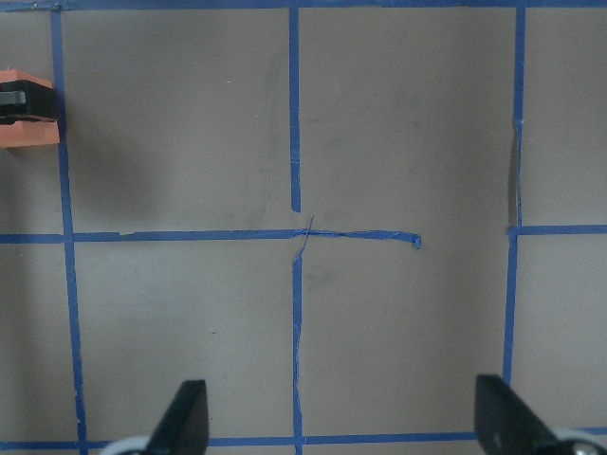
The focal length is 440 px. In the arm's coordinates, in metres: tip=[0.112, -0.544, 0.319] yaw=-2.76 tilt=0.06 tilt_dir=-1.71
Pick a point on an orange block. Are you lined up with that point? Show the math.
Orange block: pixel (22, 133)
Going straight down, the gripper lands at: (310, 267)
Error right in the picture: about -0.270 m
Error up in the picture: about 0.143 m
Picture right, in the arm's axes = (cos(yaw), sin(yaw)) = (cos(-2.76), sin(-2.76)) = (-0.928, -0.372)
Picture up, in the arm's axes = (-sin(yaw), cos(yaw)) = (0.372, -0.928)
Move = error right * picture right + error up * picture up = -0.270 * (-0.928, -0.372) + 0.143 * (0.372, -0.928) = (0.304, -0.032) m
Goal = tip + move = (0.112, -0.544) + (0.304, -0.032) = (0.416, -0.576) m
Length of the move = sqrt(0.304^2 + (-0.032)^2) = 0.306 m
Lined up (within 0.02 m)? 0.306 >= 0.02, so no
